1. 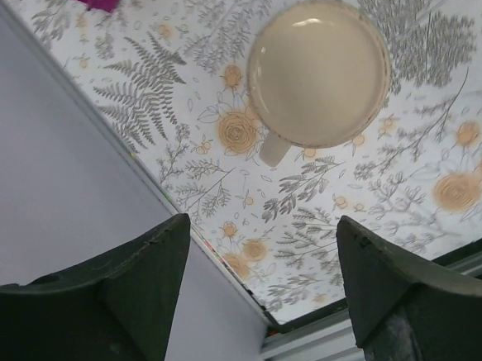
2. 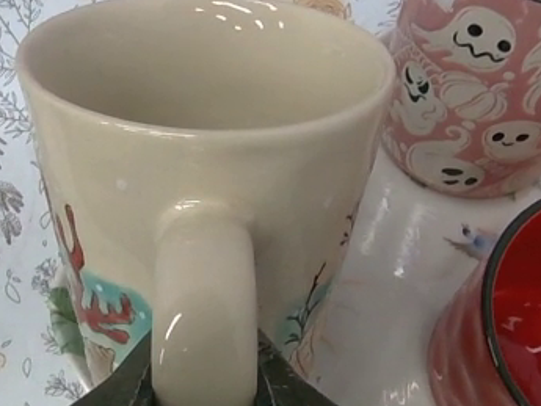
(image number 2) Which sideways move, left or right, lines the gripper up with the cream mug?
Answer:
left
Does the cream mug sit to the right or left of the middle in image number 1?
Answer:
right
